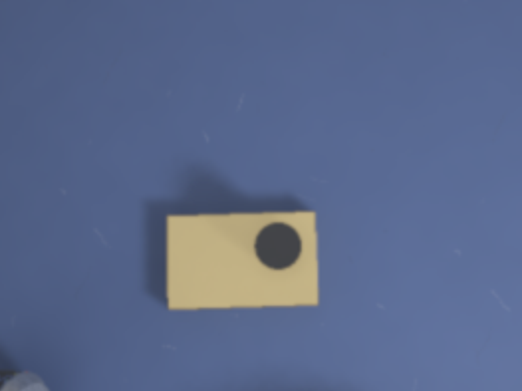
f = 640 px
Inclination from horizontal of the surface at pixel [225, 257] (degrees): 0°
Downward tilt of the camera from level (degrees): 84°
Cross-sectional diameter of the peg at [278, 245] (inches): 0.8 inches
